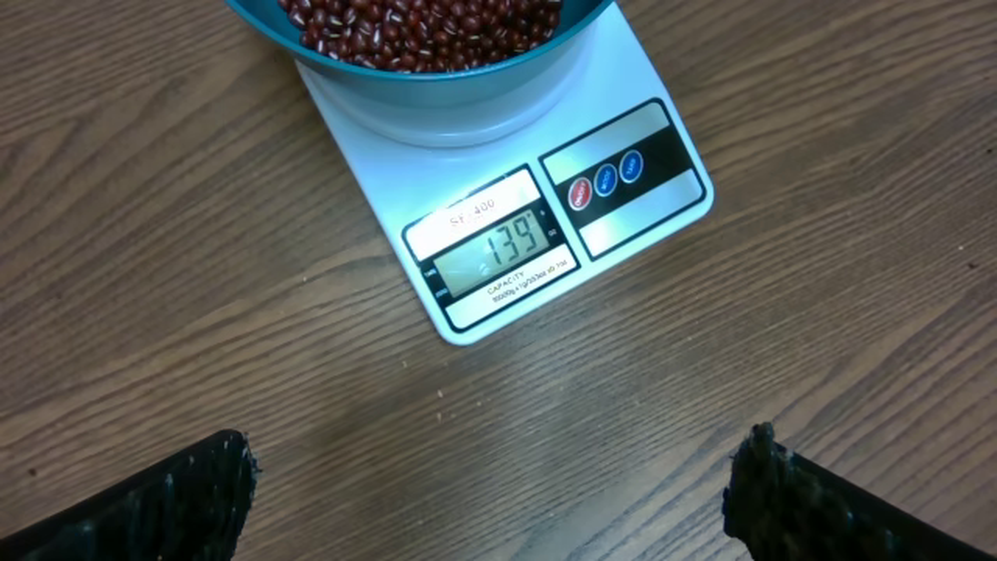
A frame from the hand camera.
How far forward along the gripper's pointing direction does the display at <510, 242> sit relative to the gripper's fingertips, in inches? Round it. About 6 in along the axis.
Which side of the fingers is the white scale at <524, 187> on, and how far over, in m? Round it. 0.01 m right, roughly.
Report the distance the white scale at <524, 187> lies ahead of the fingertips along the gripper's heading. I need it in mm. Still 162 mm.
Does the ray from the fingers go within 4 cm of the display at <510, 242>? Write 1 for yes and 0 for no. 1
